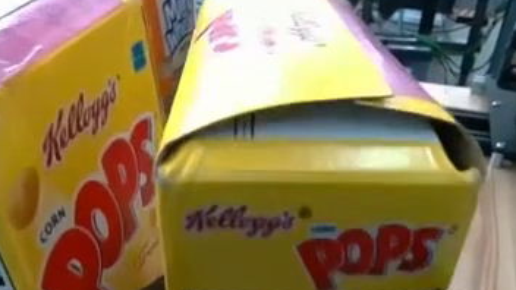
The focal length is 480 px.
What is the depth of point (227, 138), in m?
0.062
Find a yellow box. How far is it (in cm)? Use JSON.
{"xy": [310, 199], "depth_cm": 6.1}
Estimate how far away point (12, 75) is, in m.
0.085
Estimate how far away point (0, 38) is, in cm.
9.1
